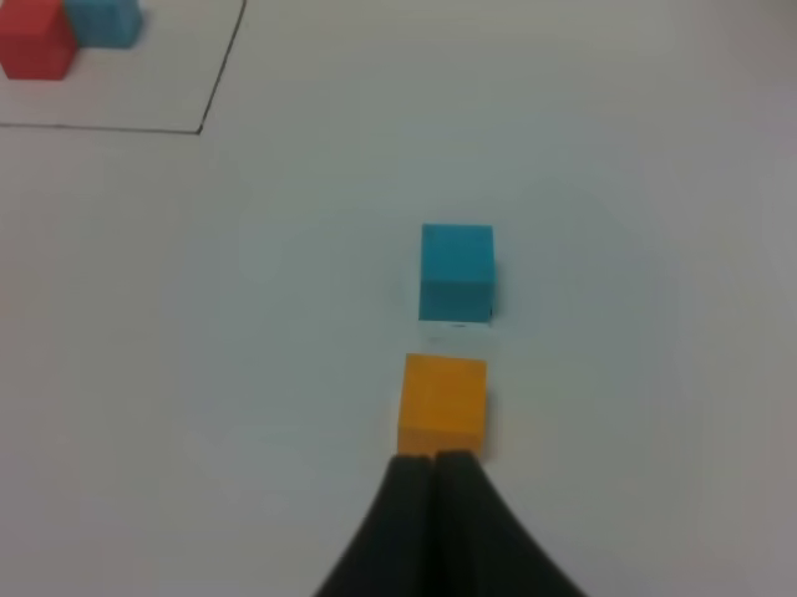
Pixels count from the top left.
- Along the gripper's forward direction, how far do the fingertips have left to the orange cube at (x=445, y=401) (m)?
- Close to 0.215m.
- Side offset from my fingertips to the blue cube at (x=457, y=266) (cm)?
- Roughly 3.7cm right for the blue cube at (x=457, y=266).
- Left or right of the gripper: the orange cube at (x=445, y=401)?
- The orange cube at (x=445, y=401)? right.
